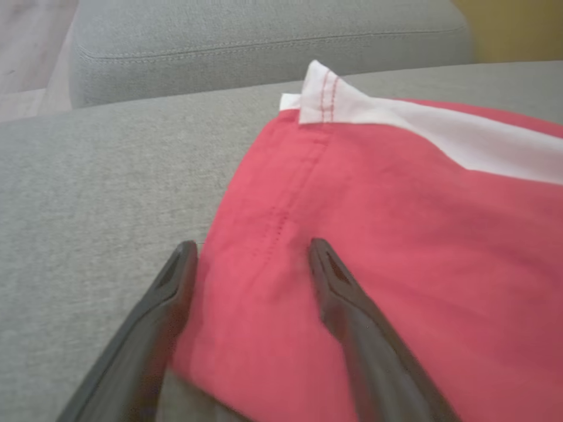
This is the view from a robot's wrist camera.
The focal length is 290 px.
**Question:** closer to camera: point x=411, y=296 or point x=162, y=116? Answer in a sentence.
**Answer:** Depth-wise, of point x=411, y=296 and point x=162, y=116, the nearer is point x=411, y=296.

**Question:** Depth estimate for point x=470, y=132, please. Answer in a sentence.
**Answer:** From the viewpoint of this photo, point x=470, y=132 is 0.131 meters away.

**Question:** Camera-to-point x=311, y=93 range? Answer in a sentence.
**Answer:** The distance from the camera to point x=311, y=93 comes out to 0.150 meters.

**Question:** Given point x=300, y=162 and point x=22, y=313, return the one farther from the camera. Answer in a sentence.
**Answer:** Checking point x=300, y=162 against point x=22, y=313, the farther from the camera turns out to be point x=300, y=162.

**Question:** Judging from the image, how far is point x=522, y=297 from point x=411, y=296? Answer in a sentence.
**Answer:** The distance of point x=522, y=297 from point x=411, y=296 is about 0.034 meters.

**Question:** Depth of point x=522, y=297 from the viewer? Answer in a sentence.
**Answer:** Point x=522, y=297 is at a depth of 0.095 meters.

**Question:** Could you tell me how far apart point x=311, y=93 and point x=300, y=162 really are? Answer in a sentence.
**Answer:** In the real scene, point x=311, y=93 and point x=300, y=162 are separated by 0.042 meters, point to point.

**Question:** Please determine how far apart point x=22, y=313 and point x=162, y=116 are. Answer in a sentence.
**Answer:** The vector from point x=22, y=313 to point x=162, y=116 has a length of 0.128 meters.

